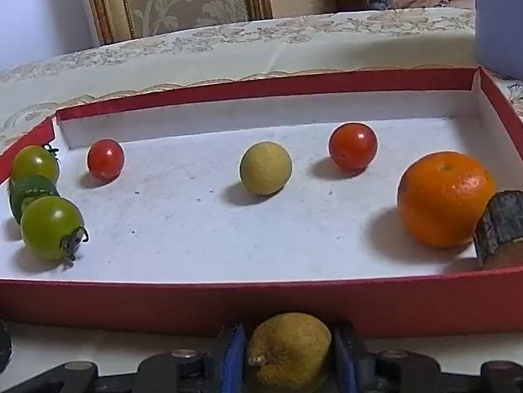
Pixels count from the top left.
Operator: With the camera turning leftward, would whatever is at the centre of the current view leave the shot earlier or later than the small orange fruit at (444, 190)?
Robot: later
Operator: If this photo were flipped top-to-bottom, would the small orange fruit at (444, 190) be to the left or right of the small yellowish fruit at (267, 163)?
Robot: right
